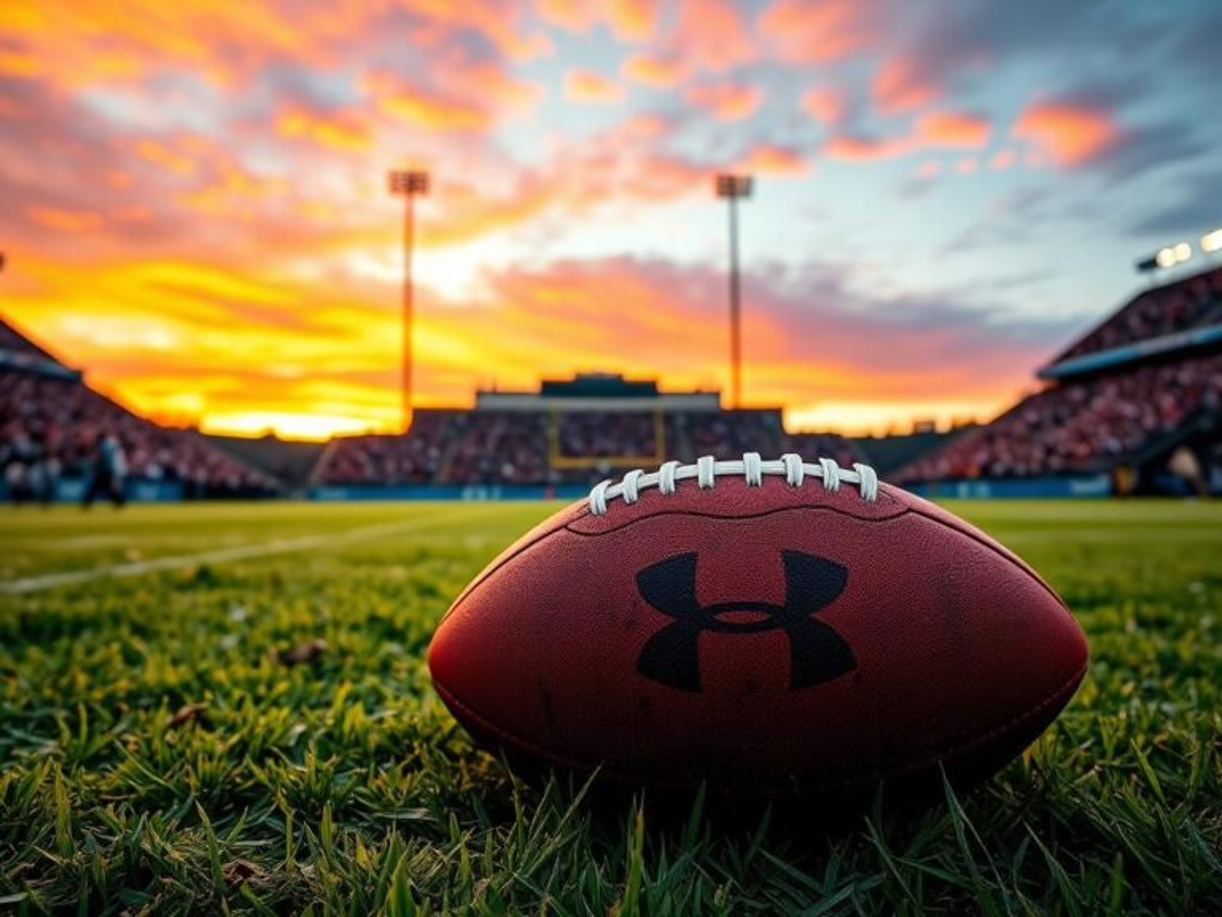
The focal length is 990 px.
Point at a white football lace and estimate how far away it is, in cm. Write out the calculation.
Location: (742, 468)
Edge pixels: (595, 484), (872, 468)
Size in the image = sqrt((872 - 595)^2 + (484 - 468)^2) = 277 px
Physical size ≈ 12.5 cm
Distance = focal length * physical size / size in the image = 990 * 12.5 / 277 = 44.7 cm
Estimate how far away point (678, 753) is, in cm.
39.2
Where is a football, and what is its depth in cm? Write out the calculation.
Location: (758, 636)
Edge pixels: (438, 631), (1082, 640)
Size in the image = sqrt((1082 - 438)^2 + (640 - 631)^2) = 644 px
Physical size ≈ 26.7 cm
Distance = focal length * physical size / size in the image = 990 * 26.7 / 644 = 41.0 cm
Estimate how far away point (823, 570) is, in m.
0.40
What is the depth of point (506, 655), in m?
0.43
